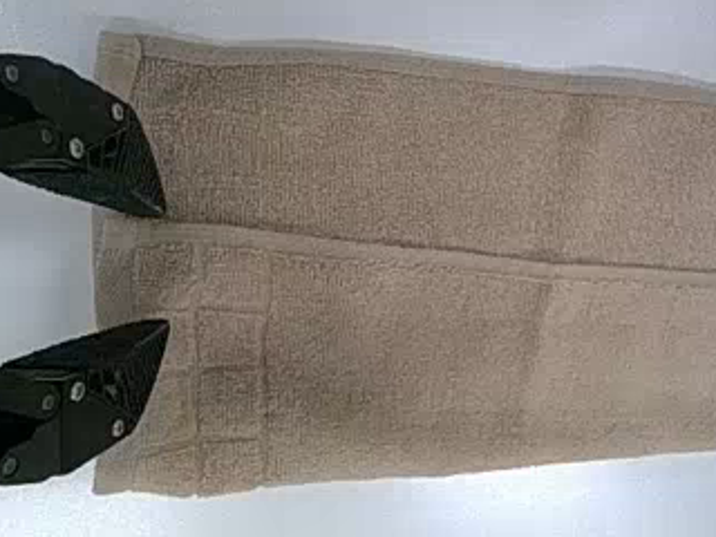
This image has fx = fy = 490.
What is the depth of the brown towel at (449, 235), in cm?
25.6
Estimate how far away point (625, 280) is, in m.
0.27
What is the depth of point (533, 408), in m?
0.27
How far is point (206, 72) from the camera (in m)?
0.20
